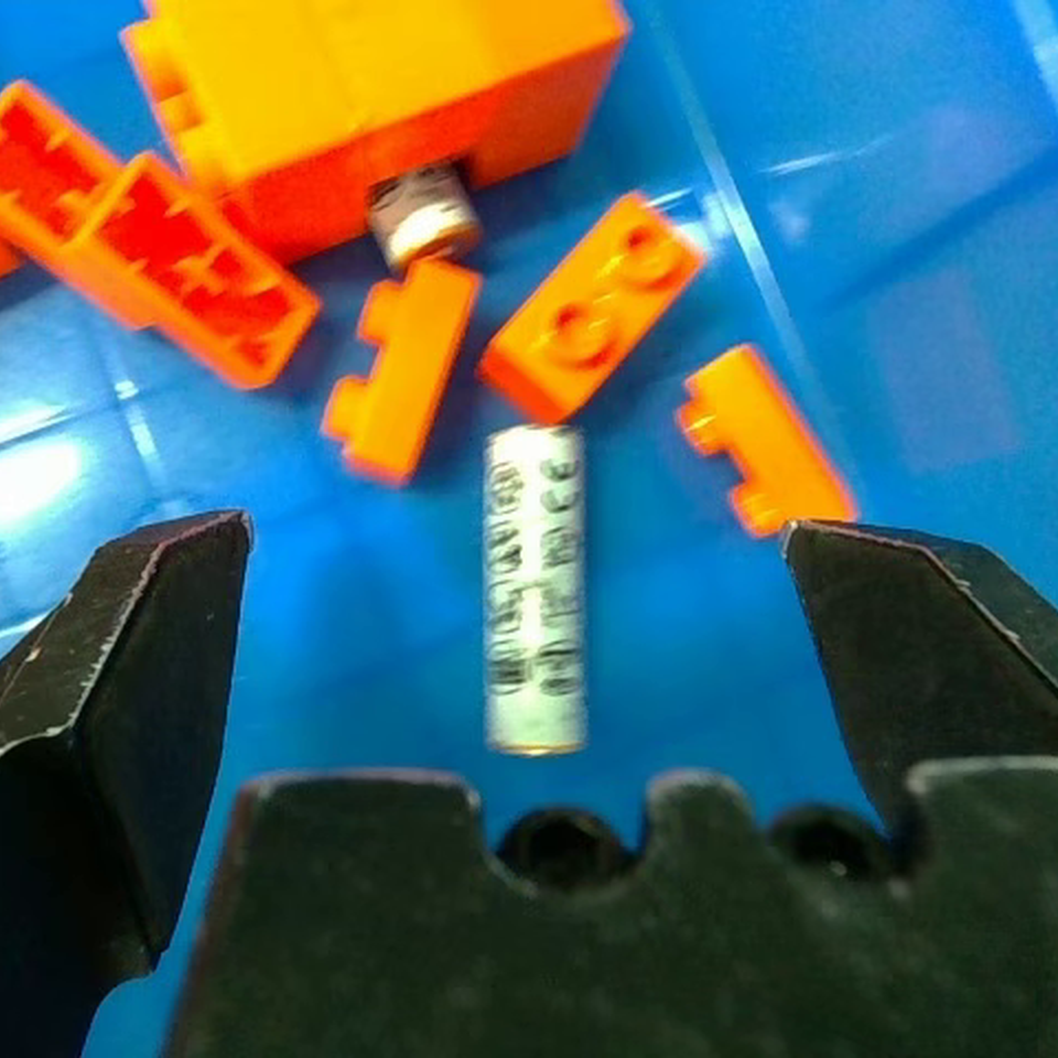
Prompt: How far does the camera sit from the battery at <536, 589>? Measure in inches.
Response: 5.0

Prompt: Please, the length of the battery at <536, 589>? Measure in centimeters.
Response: 4.8

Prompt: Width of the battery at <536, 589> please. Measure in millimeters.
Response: 15

